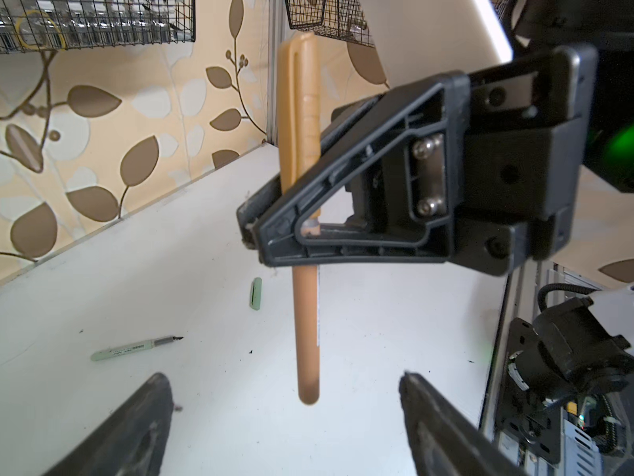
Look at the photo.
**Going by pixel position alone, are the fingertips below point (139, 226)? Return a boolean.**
true

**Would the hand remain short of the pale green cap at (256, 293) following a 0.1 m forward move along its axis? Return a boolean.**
true

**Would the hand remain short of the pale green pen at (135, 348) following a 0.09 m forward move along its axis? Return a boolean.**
true

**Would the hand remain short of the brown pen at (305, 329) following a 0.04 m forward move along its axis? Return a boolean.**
false

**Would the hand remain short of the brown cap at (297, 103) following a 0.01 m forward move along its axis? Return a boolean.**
true

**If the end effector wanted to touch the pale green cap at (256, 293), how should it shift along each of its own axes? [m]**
0.055 m left; 0.202 m down; 0.309 m forward

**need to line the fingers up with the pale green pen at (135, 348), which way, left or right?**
left

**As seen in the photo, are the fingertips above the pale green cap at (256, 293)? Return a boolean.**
false

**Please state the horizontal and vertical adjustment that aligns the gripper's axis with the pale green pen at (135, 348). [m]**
0.224 m left; 0.223 m down

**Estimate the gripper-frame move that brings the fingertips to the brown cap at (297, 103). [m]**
0.003 m right; 0.086 m up; 0.033 m forward

